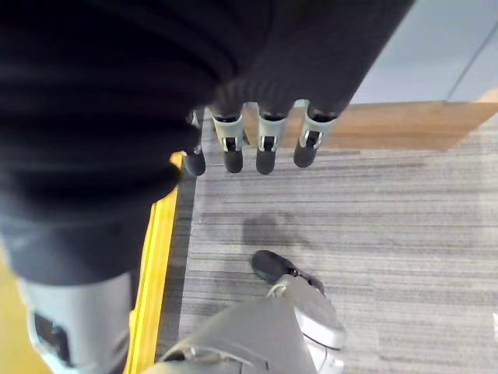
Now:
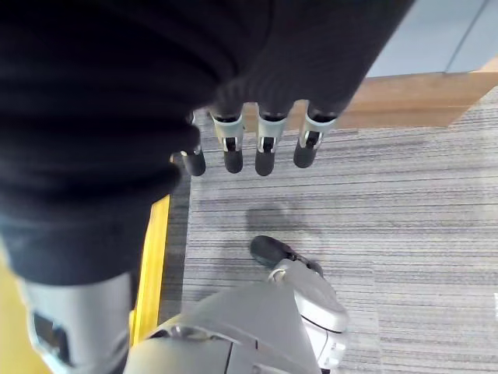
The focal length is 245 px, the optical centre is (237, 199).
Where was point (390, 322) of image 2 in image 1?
[390, 341]
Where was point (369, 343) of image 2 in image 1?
[370, 362]
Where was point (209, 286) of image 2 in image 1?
[209, 299]
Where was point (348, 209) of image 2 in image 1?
[350, 227]
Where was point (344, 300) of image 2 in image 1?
[345, 318]
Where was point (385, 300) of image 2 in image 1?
[385, 319]
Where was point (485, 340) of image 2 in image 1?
[484, 362]
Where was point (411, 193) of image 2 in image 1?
[411, 213]
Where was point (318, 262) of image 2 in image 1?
[319, 279]
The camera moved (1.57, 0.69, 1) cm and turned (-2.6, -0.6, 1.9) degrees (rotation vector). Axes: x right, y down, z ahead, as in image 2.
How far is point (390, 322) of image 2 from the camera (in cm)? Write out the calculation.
Match in image 1: (390, 341)
Lens distortion: small
Corrected for the turn = (390, 341) rotated by (2.6, 0.6, -1.9) degrees = (394, 322)
Shift in x = 394 - 390 = 4 px, too small to triangulate
Estimated depth ≈ 53.4 cm
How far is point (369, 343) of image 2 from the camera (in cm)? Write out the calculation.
Match in image 1: (370, 362)
Lens distortion: small
Corrected for the turn = (370, 362) rotated by (2.6, 0.6, -1.9) degrees = (375, 343)
Shift in x = 375 - 369 = 6 px, too small to triangulate
Estimated depth ≈ 53.5 cm
